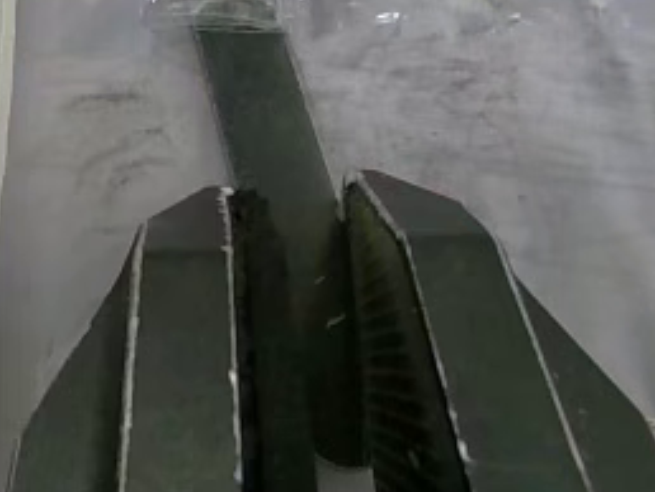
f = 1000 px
In camera coordinates, the spot at pixel column 115, row 67 has a depth of 11.4 cm.
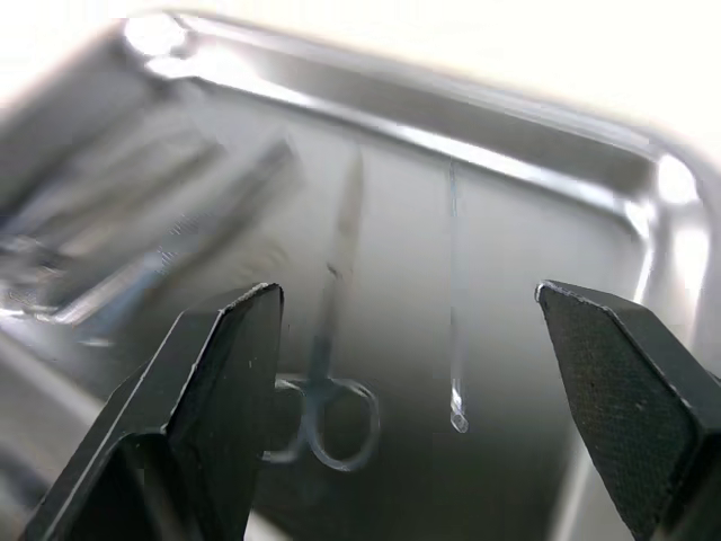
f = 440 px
In camera coordinates, the spot at pixel column 595, row 400 has a depth of 7.5 cm.
